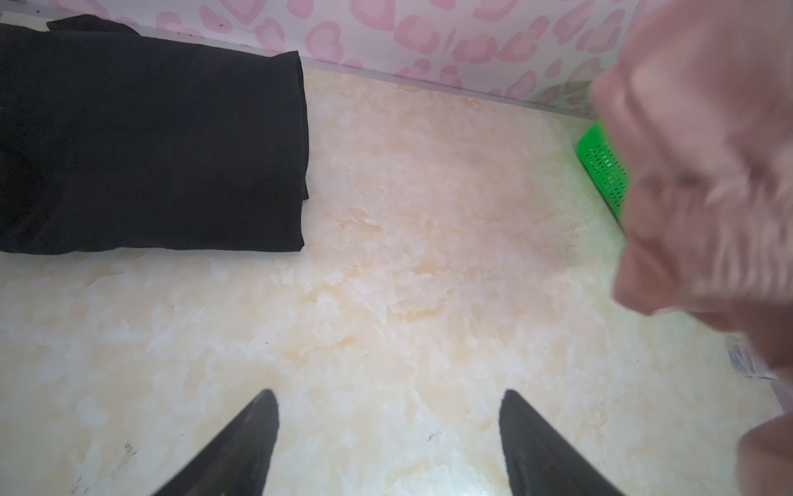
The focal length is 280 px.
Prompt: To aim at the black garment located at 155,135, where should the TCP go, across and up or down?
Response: Left 8.8 inches; up 2.3 inches

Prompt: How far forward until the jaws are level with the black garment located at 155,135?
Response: ~9.0 inches

